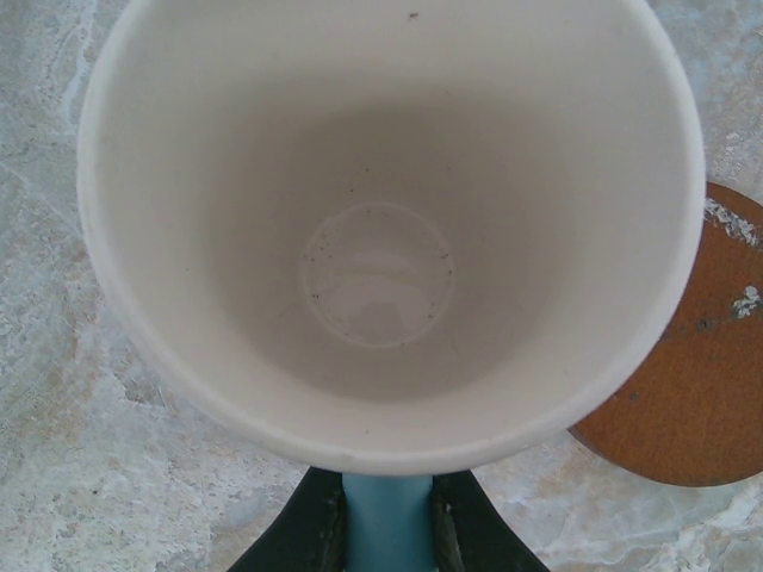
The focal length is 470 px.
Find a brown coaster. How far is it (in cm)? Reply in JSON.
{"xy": [698, 381], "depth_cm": 16.1}
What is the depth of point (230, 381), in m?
0.061
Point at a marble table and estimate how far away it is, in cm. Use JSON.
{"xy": [72, 453], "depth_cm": 16.4}
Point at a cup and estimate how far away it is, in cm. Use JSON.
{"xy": [382, 238], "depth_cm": 14.8}
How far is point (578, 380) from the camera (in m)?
0.059
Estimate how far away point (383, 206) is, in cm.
14.6
